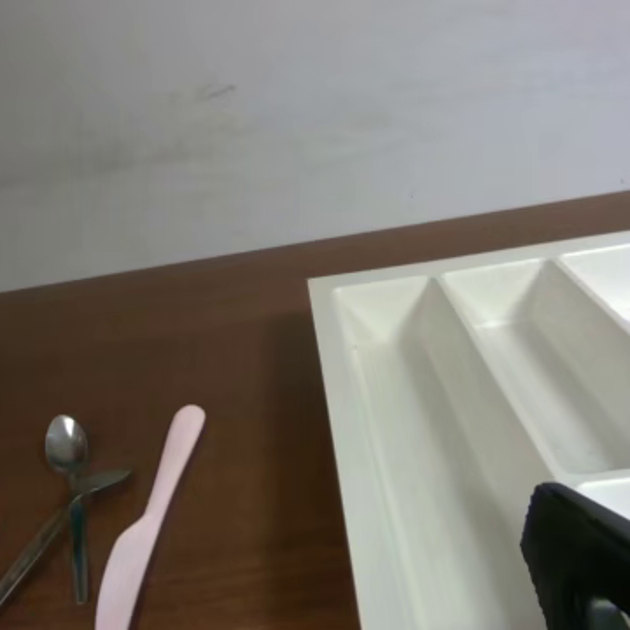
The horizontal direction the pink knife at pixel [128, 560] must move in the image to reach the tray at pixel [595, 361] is right.
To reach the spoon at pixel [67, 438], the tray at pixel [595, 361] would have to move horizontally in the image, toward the left.
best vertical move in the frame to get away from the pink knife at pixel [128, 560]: up
